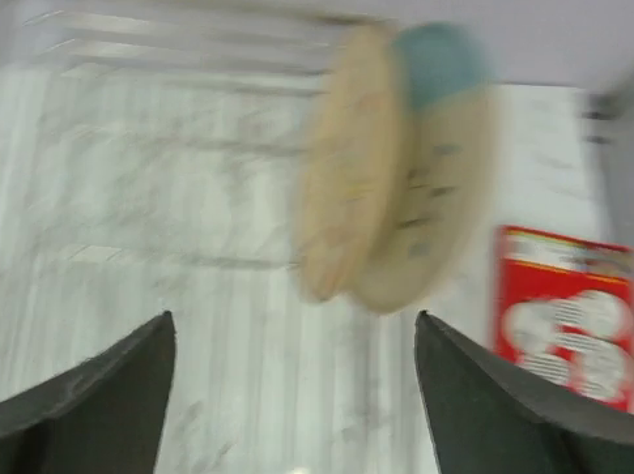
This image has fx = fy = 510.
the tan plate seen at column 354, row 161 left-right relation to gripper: right
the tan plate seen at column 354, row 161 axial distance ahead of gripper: 196 mm
